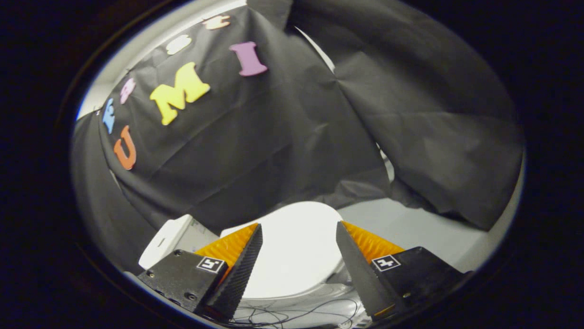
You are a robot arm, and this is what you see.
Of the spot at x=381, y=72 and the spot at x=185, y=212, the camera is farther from the spot at x=185, y=212.
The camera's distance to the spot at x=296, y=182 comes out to 1095 mm.
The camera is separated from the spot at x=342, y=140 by 929 mm.
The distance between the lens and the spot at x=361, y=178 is 991 mm.
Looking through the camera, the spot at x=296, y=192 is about 1124 mm away.
